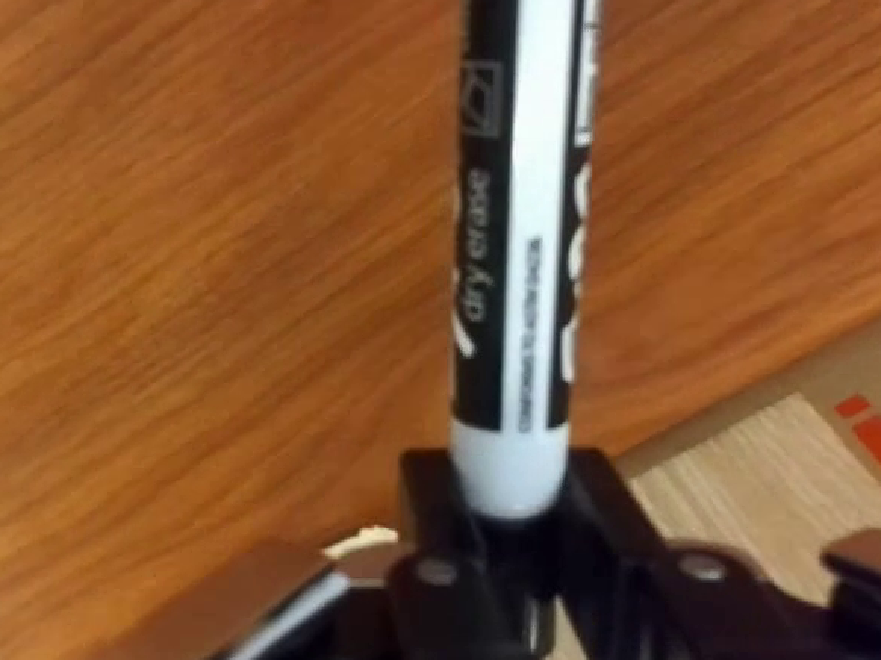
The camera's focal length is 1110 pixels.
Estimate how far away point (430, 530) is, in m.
0.139
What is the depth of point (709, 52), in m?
0.217
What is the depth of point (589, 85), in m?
0.130
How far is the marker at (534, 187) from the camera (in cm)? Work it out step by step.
Actual size: about 1.5 cm
Edges: (459, 185), (588, 189)
Size in the image = sqrt((588 - 459)^2 + (189 - 185)^2) = 129 px
Depth = focal length * actual size / size in the image = 1110 * 1.5 / 129 = 12.9 cm
